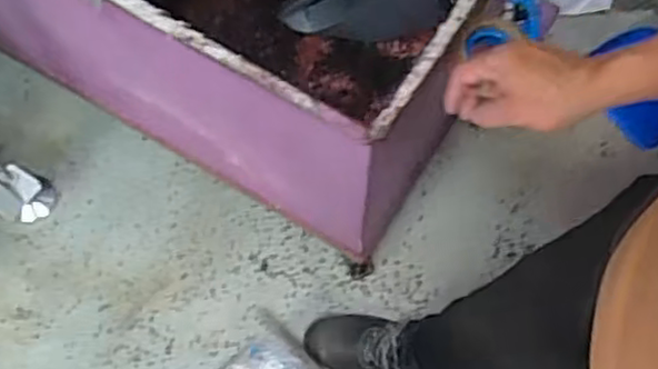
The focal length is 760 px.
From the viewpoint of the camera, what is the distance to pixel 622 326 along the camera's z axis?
1.303 ft

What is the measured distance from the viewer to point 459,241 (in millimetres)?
1540

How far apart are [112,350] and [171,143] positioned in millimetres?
417

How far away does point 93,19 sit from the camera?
114.8 cm

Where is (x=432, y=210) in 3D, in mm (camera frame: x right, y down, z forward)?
(211, 53, 1537)

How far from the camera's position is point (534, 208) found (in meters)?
1.560

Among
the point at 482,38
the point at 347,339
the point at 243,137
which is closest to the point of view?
the point at 482,38

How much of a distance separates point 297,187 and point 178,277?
1.346 feet

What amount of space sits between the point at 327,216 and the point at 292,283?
0.300 metres

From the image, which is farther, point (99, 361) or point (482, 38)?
point (99, 361)

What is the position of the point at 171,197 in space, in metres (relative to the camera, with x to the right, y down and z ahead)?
(-0.322, 0.026, 1.590)

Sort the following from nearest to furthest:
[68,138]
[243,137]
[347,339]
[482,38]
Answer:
[482,38], [243,137], [347,339], [68,138]

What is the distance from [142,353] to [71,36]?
61.8cm

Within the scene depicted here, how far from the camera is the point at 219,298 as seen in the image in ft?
4.971

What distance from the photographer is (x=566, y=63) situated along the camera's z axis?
0.631 meters

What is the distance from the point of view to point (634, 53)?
589 mm

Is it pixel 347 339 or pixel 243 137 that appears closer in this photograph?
pixel 243 137

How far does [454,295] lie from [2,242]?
0.915m

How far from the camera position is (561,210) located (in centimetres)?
156.9

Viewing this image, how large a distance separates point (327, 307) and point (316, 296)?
3.1 centimetres

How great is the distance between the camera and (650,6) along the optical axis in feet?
5.449

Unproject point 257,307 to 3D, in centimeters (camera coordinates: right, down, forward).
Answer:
(-14.0, 24.1, 151.5)

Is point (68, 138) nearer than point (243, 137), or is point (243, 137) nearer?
point (243, 137)
